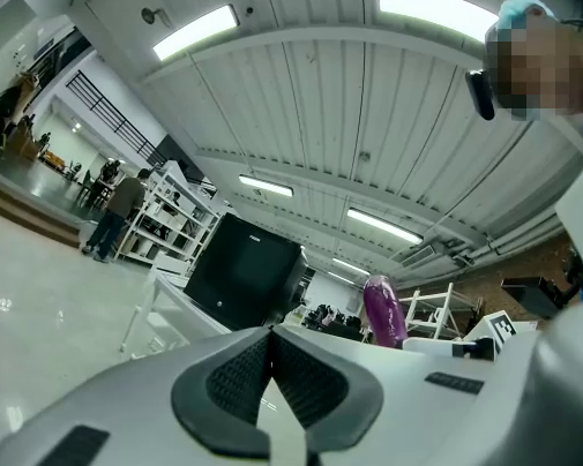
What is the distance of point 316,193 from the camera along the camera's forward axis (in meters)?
3.336

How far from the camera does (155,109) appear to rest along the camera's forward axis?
2.309 meters

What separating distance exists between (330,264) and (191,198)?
3.947m

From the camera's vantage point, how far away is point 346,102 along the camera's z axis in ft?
5.147

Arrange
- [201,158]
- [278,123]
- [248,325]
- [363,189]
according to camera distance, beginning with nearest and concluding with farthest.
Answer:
[248,325] → [278,123] → [363,189] → [201,158]

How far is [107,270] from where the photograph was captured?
1.657 m

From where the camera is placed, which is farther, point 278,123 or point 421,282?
point 421,282

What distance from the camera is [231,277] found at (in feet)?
2.344

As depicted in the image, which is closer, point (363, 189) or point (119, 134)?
point (363, 189)

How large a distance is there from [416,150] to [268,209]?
3.641m

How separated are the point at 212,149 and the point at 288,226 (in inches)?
110.27

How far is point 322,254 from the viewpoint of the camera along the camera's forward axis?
4851 mm

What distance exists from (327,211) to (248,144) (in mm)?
2089

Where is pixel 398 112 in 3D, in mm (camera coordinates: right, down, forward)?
(1072, -1172, 1413)

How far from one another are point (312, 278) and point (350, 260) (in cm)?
116.0

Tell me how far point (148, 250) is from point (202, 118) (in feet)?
9.034

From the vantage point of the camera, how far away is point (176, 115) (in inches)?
104.27

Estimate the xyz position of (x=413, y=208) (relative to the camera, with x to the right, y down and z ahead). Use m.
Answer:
(1.749, -0.362, 2.274)

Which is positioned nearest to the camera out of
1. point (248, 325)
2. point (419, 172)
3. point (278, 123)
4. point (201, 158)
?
point (248, 325)

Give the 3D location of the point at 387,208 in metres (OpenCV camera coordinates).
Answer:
(1.581, -0.413, 2.742)

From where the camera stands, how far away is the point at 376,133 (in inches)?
68.74

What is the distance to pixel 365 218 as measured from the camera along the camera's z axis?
2.614 m
